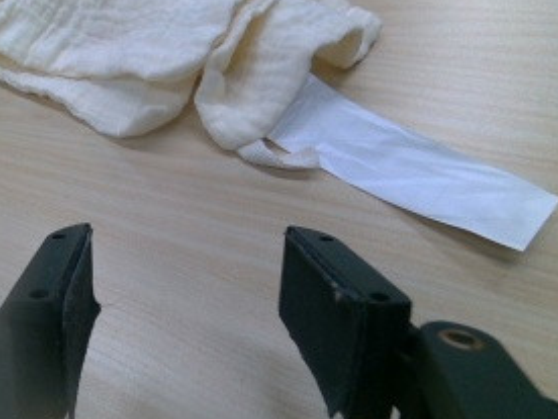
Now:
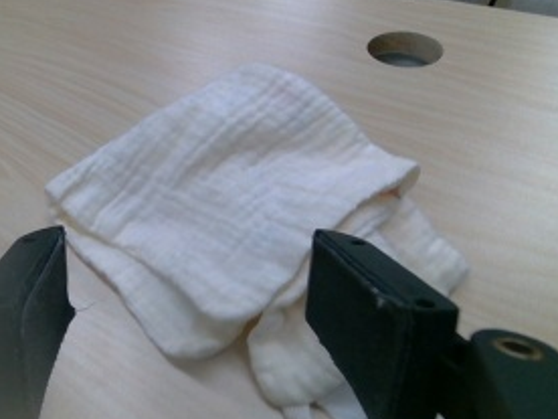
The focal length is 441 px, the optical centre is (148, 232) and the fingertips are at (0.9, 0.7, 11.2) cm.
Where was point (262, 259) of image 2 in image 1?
[195, 26]
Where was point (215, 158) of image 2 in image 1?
out of view
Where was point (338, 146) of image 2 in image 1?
out of view
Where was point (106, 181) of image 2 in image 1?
[32, 15]
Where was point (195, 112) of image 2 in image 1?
out of view
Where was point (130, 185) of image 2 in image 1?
[57, 17]
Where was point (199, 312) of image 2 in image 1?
[143, 84]
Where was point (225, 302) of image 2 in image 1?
[166, 62]
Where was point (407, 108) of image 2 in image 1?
out of view
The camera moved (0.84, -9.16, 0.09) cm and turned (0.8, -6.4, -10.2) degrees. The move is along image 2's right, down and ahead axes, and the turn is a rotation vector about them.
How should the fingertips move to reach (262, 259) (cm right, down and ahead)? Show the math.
Match in image 1: (195, 26)
Lens distortion: small
Corrected for the turn = (195, 26) rotated by (-0.8, 6.4, 10.2) degrees = (281, 45)
Parallax in y = 45 - 259 = -214 px
Pixels from centre = 45 - 232 = -187 px
Depth = (focal length * move down - pixels from centre * move ahead) / parallax = (441 * (-9.16) - (-187) * 0.09) / (-214) = (-4039.56 - (-16.83)) / (-214) = -4022.73 / (-214) = 18.8 cm
Right of the camera = (x - centre x) * depth / focal length = (262 - 148) * 18.8 / 441 = 4.9 cm
Down from the camera = (y - centre y) * depth / focal length = (259 - 232) * 18.8 / 441 = 1.2 cm
From the fingertips = (right, down, depth) - fingertips = (4.9, 1.2, 18.8) - (0.9, 0.7, 11.2) = (4.0, 0.5, 7.6) cm
Between the fingers? no
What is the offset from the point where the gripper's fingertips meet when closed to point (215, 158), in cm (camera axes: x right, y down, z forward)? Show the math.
Match in image 1: out of view, so can't triangulate
Depth: about 22.4 cm
Right of the camera = (x - centre x) * depth / focal length = (215 - 148) * 22.4 / 441 = 3.4 cm
Down from the camera = (y - centre y) * depth / focal length = (158 - 232) * 22.4 / 441 = -3.8 cm
From the fingertips = (right, down, depth) - fingertips = (3.4, -3.8, 22.4) - (0.9, 0.7, 11.2) = (2.5, -4.5, 11.2) cm
Between the fingers? no
